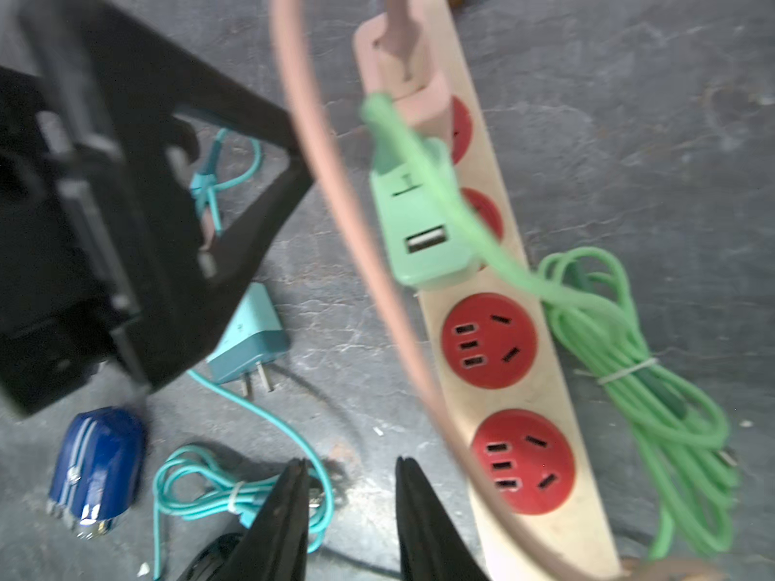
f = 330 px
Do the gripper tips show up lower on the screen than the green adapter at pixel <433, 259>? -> yes
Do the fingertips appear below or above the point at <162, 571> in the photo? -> above
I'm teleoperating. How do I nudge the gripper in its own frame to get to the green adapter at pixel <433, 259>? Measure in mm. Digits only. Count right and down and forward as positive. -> 24, -52, 29
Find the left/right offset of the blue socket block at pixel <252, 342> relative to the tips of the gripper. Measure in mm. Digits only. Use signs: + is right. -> -55
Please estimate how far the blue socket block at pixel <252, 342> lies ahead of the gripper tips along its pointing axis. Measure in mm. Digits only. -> 84
